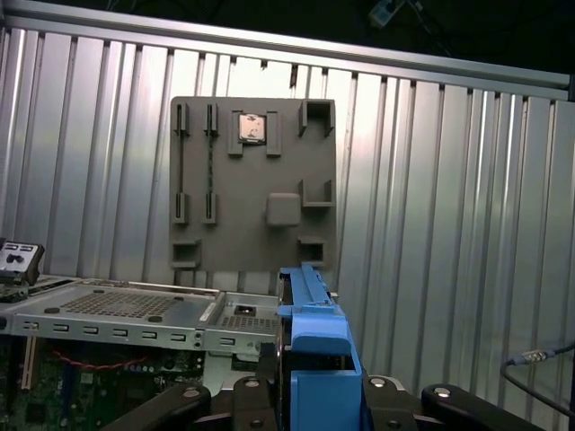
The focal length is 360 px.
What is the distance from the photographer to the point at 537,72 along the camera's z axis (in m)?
0.480

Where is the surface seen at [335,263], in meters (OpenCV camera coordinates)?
(0.062, 0.055, 0.457)

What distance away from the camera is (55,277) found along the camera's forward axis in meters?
0.417

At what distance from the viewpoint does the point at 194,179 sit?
0.437 metres

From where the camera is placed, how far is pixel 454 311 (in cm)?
46.5

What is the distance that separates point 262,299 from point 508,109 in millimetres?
416

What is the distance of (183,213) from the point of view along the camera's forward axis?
16.35 inches

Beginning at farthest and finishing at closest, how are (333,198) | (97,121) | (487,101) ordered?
(487,101)
(97,121)
(333,198)

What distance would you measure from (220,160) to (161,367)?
259 millimetres

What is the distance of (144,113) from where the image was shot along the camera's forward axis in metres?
0.445

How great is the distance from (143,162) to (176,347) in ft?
0.853

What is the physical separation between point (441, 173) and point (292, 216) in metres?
0.264

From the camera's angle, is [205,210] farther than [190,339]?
Yes

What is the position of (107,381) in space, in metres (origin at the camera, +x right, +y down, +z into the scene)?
(-0.213, 0.190, 0.416)

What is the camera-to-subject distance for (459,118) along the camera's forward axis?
473 millimetres

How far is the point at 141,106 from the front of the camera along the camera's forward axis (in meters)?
0.445

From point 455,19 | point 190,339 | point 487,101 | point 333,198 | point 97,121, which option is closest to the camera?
point 190,339

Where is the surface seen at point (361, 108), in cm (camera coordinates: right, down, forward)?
(9.7, -14.7, 46.5)

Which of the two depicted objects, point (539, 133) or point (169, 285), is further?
point (539, 133)

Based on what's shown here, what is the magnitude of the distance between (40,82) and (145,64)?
130mm

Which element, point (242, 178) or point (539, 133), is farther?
point (539, 133)

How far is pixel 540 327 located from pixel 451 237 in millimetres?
172

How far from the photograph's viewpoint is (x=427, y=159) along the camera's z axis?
46.9 cm
